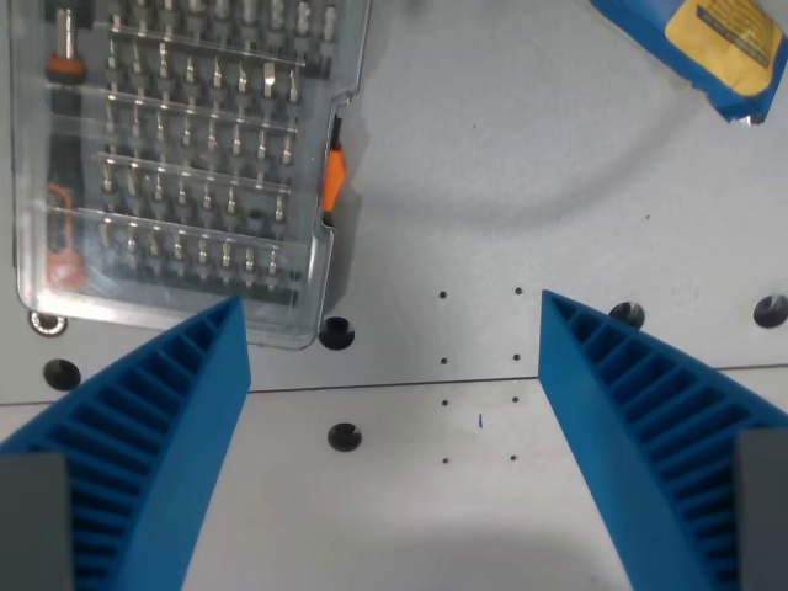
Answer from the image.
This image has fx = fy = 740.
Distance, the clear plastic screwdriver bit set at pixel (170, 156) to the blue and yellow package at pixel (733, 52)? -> approx 224 mm
